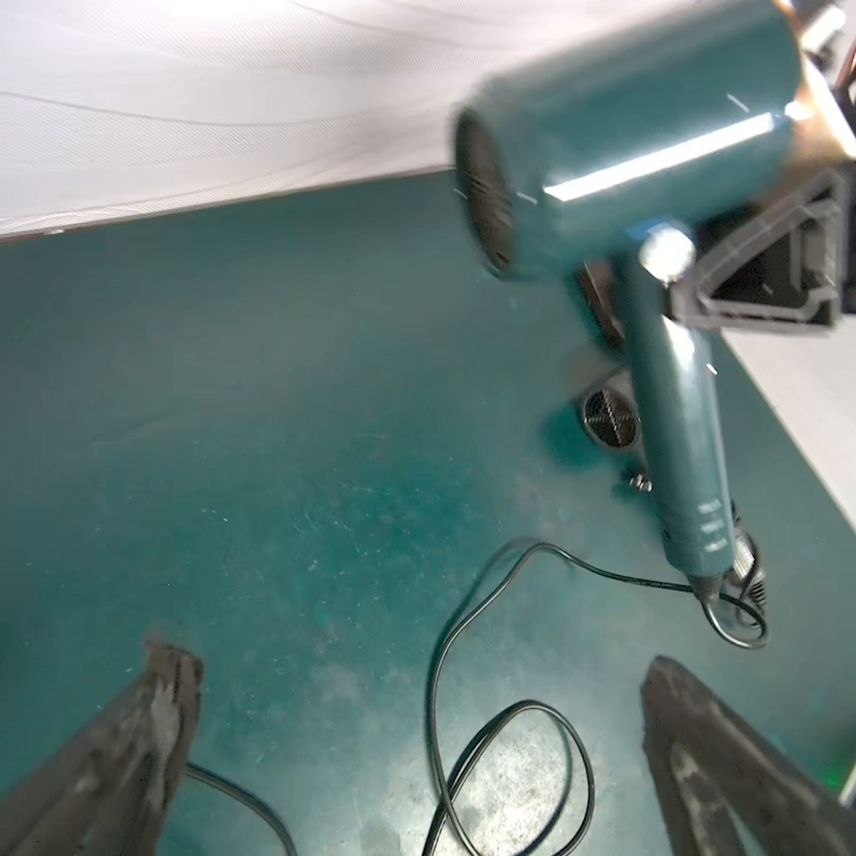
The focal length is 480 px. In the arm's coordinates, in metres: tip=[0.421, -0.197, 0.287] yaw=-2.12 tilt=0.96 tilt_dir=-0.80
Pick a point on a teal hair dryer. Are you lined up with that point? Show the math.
Teal hair dryer: pixel (622, 140)
Where the gripper would land if it went straight down: (279, 666)
Error right in the image ≈ 0.063 m
Error up in the image ≈ 0.148 m
Image right, in the arm's axes = (cos(yaw), sin(yaw)) = (cos(-2.12), sin(-2.12)) = (-0.522, -0.853)
Image up, in the arm's axes = (-sin(yaw), cos(yaw)) = (0.853, -0.522)
Move = error right · image right + error up · image up = 0.063 · (-0.522, -0.853) + 0.148 · (0.853, -0.522) = (0.093, -0.131) m
New position = tip + move = (0.421, -0.197) + (0.093, -0.131) = (0.514, -0.328) m
Distance to move = √(0.093² + (-0.131)²) = 0.161 m
Lined up (within 0.02 m)? 0.161 ≥ 0.02, so no
